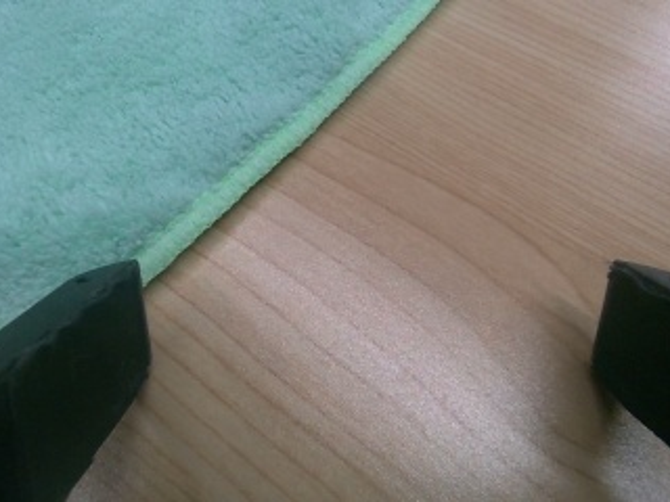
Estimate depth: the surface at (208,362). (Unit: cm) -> Roughly 10 centimetres.
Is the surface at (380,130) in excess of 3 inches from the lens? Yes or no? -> Yes.
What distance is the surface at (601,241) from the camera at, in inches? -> Roughly 4 inches.
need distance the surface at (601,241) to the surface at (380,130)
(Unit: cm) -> Roughly 6 centimetres.
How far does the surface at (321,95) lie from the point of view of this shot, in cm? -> Roughly 13 centimetres.
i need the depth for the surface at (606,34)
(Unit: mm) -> Roughly 141 millimetres.
